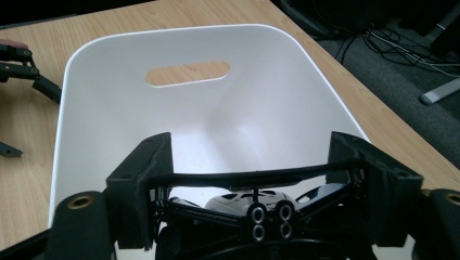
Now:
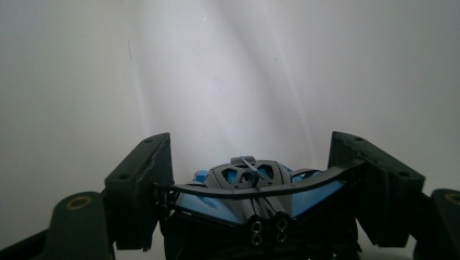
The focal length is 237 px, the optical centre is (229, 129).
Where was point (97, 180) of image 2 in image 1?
out of view
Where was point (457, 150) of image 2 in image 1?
out of view
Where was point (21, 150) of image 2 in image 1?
out of view
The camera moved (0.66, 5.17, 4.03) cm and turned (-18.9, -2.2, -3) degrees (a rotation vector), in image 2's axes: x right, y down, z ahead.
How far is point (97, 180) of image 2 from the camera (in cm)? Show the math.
Same point in image 1: out of view, so can't triangulate
Depth ~ 20.4 cm
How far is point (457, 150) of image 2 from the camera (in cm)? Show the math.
Same point in image 1: out of view, so can't triangulate
Depth ~ 24.7 cm
